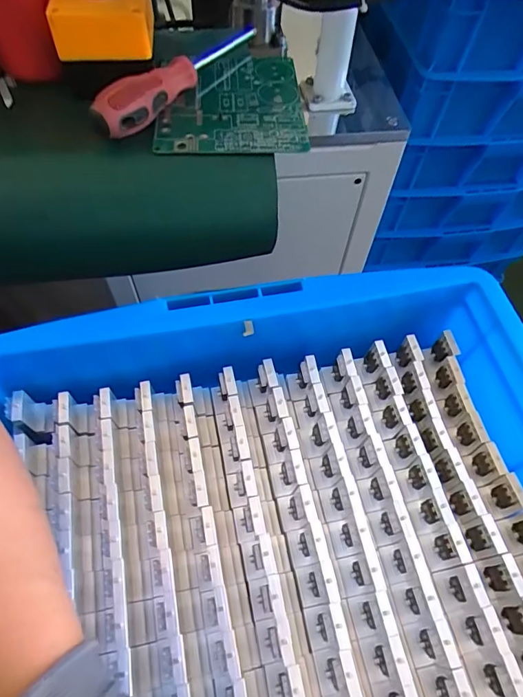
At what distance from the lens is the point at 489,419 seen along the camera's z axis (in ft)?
1.255

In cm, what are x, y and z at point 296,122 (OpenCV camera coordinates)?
(3.0, -19.0, 37.8)

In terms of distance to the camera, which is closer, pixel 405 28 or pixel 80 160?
pixel 80 160

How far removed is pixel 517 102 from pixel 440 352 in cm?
58.7

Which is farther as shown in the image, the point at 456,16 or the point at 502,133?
the point at 502,133

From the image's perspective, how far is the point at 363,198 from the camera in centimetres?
64.0

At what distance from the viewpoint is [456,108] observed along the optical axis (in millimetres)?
739

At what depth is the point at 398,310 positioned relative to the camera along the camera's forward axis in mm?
373

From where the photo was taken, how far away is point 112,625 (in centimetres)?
27.6

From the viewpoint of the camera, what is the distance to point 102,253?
37.5cm

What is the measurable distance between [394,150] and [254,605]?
0.533 metres

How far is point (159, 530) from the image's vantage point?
301mm

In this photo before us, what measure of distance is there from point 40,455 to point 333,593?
0.240m

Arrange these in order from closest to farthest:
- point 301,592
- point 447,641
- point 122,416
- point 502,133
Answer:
1. point 447,641
2. point 301,592
3. point 122,416
4. point 502,133

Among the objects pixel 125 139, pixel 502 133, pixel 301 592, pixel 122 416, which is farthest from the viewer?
pixel 502 133

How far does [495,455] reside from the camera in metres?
0.333

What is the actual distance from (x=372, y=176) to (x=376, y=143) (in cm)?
5.9

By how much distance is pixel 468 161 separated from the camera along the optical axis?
0.820 meters

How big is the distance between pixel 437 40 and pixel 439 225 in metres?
0.367

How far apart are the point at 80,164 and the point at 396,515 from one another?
345 mm

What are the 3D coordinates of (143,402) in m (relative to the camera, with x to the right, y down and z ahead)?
(-0.092, 0.042, 0.350)

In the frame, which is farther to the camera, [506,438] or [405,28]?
[405,28]

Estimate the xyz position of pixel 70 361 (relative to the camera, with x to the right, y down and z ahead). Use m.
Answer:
(-0.143, 0.010, 0.336)
